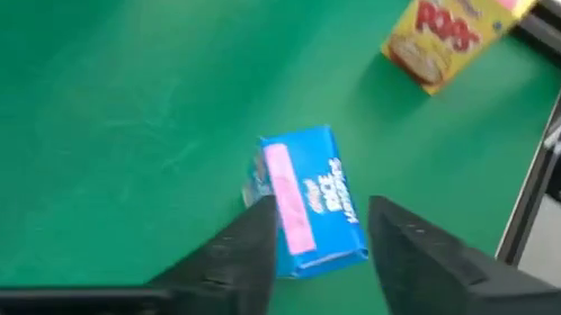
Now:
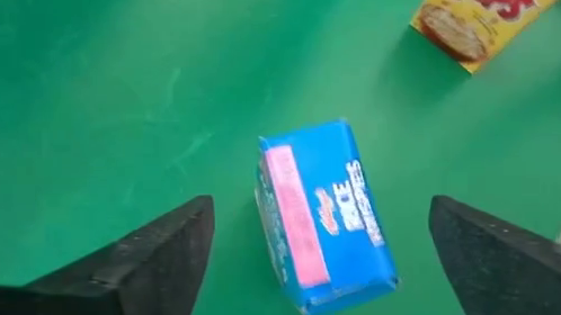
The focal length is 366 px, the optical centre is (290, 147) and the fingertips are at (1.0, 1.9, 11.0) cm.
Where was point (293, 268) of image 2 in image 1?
[286, 240]
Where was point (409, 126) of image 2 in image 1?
[378, 137]
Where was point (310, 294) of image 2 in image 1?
[299, 260]
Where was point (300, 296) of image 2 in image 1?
[290, 261]
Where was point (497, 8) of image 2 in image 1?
[451, 42]
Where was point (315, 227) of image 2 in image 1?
[304, 208]
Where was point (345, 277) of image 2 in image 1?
[327, 247]
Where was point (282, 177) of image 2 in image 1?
[278, 169]
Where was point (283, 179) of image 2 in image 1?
[279, 171]
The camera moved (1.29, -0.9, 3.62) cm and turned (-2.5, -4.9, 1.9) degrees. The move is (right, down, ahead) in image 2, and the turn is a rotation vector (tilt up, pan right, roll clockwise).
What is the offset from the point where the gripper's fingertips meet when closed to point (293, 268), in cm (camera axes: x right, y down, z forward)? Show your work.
In image 1: (286, 240)
Lens distortion: small
Corrected for the turn = (286, 240) rotated by (2.5, 4.9, -1.9) degrees = (320, 223)
Shift in y = 223 - 268 = -45 px
Pixels from centre = 223 - 147 = 76 px
Depth = (focal length * move down - pixels from centre * move ahead) / shift = (366 * (-0.9) - 76 * 3.62) / (-45) = (-329.4 - 275.12) / (-45) = -604.52 / (-45) = 13.4 cm
Right of the camera = (x - centre x) * depth / focal length = (293 - 290) * 13.4 / 366 = 0.1 cm
Down from the camera = (y - centre y) * depth / focal length = (268 - 147) * 13.4 / 366 = 4.4 cm
Offset = (right, down, depth) - fingertips = (0.1, 4.4, 13.4) - (1.0, 1.9, 11.0) = (-0.9, 2.5, 2.4) cm
Between the fingers? no
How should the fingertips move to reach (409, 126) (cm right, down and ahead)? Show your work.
In image 1: (378, 137)
Lens distortion: small
Corrected for the turn = (378, 137) rotated by (2.5, 4.9, -1.9) degrees = (411, 117)
Shift in y = 117 - 126 = -9 px, too small to triangulate
Depth ≈ 29.7 cm
Right of the camera = (x - centre x) * depth / focal length = (409 - 290) * 29.7 / 366 = 9.7 cm
Down from the camera = (y - centre y) * depth / focal length = (126 - 147) * 29.7 / 366 = -1.7 cm
Offset = (right, down, depth) - fingertips = (9.7, -1.7, 29.7) - (1.0, 1.9, 11.0) = (8.7, -3.6, 18.7) cm
Between the fingers? no
